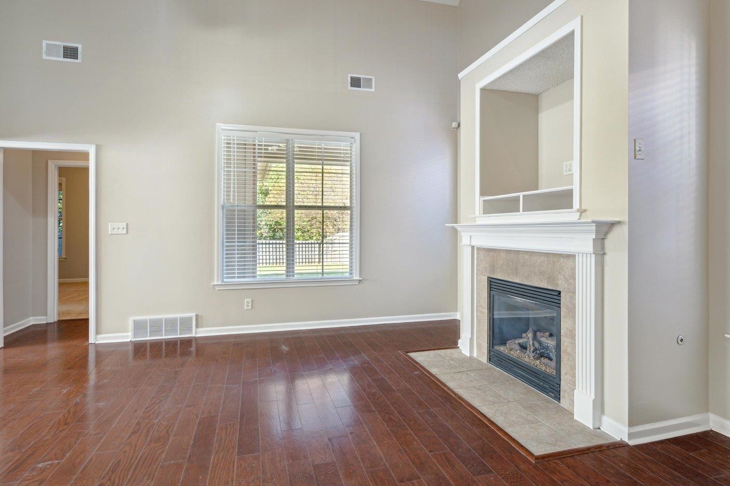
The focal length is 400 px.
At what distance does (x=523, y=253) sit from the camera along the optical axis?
9.97 feet

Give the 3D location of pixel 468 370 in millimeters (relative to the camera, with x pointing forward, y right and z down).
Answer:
(3397, 879, 1082)

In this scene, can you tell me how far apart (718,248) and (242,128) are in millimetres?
4362

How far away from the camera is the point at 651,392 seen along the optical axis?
89.6 inches

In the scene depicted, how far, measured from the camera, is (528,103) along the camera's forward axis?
3655mm

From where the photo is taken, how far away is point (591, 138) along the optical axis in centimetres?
242

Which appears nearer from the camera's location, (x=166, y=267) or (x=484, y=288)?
(x=484, y=288)

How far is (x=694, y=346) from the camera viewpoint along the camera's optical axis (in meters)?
2.37

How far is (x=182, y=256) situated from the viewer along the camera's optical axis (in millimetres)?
4465

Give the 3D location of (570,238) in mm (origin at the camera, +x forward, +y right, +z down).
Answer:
(2520, 1300, -30)

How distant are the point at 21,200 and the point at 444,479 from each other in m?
5.43

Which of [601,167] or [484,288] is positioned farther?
[484,288]

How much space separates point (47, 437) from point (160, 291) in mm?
2240

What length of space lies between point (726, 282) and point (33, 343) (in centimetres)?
594

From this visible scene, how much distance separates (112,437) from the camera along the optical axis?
231 centimetres

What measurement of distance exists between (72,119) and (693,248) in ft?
18.0

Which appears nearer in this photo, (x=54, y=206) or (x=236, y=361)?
(x=236, y=361)

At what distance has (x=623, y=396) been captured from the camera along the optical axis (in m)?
2.25

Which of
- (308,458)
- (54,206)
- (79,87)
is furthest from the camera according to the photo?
(54,206)

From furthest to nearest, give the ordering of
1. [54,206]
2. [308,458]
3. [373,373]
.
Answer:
[54,206], [373,373], [308,458]

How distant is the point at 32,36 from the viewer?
405 cm

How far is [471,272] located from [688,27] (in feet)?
7.43

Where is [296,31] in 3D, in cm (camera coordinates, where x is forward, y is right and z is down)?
(474, -82, -253)
